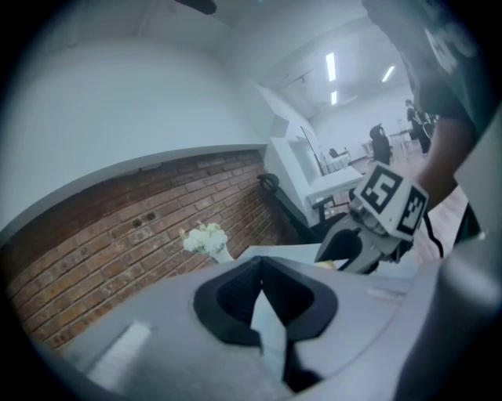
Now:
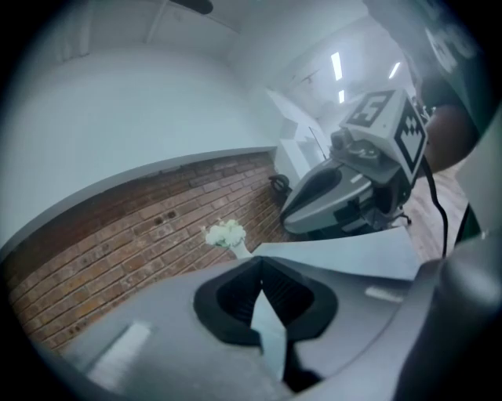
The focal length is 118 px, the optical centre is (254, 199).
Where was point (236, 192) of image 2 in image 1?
[222, 191]
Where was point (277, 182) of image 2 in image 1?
[266, 182]
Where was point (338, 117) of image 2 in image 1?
[330, 118]
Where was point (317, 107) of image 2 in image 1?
[309, 107]
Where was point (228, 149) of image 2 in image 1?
[214, 145]
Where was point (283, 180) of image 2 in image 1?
[273, 179]
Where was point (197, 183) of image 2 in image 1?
[179, 182]
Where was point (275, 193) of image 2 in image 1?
[264, 193]
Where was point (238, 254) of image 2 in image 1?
[220, 261]
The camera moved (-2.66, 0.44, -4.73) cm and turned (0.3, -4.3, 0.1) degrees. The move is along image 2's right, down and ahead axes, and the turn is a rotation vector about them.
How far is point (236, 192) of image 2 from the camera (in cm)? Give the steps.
Match in image 1: (222, 191)
Lens distortion: small
Corrected for the turn = (222, 191) rotated by (-0.3, 4.3, -0.1) degrees = (231, 192)
Shift in x = 231 - 236 = -5 px, too small to triangulate
Estimated depth ≈ 82.5 cm
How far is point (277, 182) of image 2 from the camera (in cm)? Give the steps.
Match in image 1: (266, 182)
Lens distortion: small
Corrected for the turn = (266, 182) rotated by (-0.3, 4.3, -0.1) degrees = (275, 182)
Shift in x = 275 - 277 = -2 px, too small to triangulate
Estimated depth ≈ 97.5 cm
